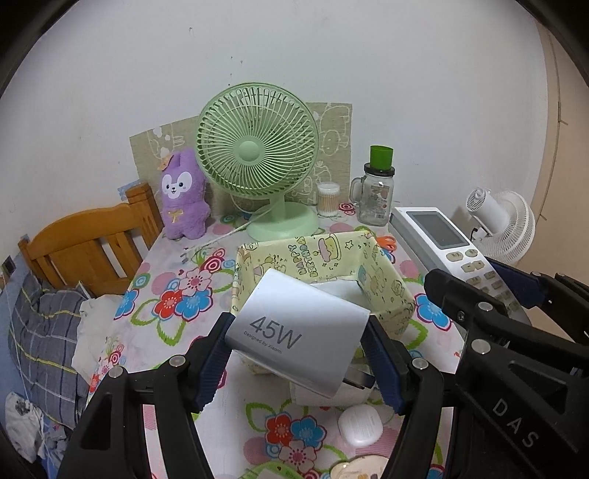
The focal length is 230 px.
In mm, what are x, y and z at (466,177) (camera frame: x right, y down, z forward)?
(621, -294, 616)

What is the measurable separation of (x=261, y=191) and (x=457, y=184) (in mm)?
697

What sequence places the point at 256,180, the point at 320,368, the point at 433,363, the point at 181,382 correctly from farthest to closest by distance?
the point at 256,180 > the point at 433,363 > the point at 320,368 > the point at 181,382

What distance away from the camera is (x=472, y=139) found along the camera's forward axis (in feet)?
1.731

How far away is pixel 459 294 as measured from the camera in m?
0.086

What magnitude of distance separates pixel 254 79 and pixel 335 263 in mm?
464

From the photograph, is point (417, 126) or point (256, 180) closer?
point (256, 180)

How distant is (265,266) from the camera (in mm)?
336

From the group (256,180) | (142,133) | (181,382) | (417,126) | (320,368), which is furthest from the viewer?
(417,126)

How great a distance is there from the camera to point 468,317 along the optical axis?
7.3 cm

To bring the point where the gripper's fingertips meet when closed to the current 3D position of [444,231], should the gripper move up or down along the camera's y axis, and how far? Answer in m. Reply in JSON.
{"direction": "up", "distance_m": 0.052}

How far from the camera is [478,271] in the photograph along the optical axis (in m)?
0.100

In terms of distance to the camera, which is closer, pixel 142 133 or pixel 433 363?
pixel 433 363

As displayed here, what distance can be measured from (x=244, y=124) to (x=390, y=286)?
310 mm

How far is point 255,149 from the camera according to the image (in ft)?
1.044

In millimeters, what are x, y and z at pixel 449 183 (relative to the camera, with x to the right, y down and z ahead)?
(533, -259, 630)

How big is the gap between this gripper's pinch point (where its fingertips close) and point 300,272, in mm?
220

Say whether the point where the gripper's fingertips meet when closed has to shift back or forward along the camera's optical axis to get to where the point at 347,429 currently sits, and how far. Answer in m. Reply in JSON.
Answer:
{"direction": "forward", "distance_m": 0.056}

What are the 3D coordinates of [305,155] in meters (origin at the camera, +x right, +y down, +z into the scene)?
(0.015, -0.168, 0.346)

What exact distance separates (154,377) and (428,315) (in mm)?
367

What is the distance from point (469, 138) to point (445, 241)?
76.0 cm

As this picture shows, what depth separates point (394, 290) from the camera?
25.5cm

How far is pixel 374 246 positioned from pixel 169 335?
34.5 cm

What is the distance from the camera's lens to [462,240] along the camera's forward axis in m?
0.120

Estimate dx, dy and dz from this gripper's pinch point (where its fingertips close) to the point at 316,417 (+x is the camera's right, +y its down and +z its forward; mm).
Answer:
(22, 151, 84)

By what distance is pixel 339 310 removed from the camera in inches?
4.01

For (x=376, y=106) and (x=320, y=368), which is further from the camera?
(x=376, y=106)
